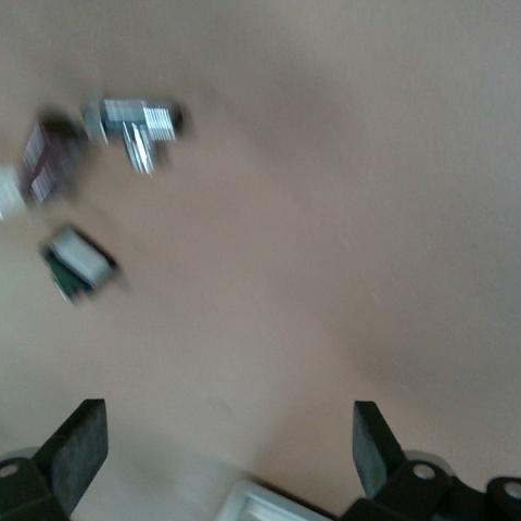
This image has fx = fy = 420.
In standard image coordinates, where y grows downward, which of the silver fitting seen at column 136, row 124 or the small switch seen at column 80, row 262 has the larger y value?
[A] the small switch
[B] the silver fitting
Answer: A
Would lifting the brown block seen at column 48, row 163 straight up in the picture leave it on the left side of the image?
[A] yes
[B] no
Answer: A
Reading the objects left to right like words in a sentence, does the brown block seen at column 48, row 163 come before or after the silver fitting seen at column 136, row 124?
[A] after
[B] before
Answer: B
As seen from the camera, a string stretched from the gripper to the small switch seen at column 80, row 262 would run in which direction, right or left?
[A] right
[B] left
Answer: B
